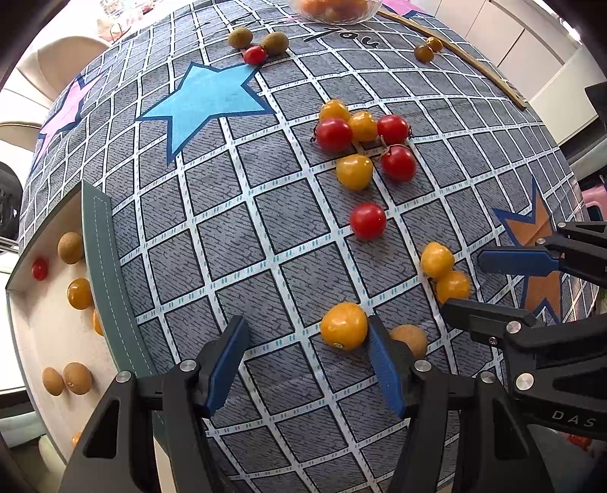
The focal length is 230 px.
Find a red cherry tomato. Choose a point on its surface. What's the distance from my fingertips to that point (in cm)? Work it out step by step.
Where the fingertips would meet: at (305, 319), depth ≈ 13.1 cm
Red cherry tomato: at (367, 218), depth ≈ 11.7 cm
Ahead = object depth - fingertip depth = 11.7 - 13.1 = -1.4 cm
Right of the fingertips ≈ 3.2 cm
Down from the fingertips ≈ -5.6 cm
Straight-line distance = √(ahead² + right² + down²) = √((-1.4)² + 3.2² + (-5.6)²) = 6.6 cm
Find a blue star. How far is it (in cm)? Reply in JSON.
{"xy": [209, 93], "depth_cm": 15.0}
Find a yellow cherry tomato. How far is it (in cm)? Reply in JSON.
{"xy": [355, 168], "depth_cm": 12.1}
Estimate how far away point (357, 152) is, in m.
0.14
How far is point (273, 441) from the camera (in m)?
0.11
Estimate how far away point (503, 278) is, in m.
0.13
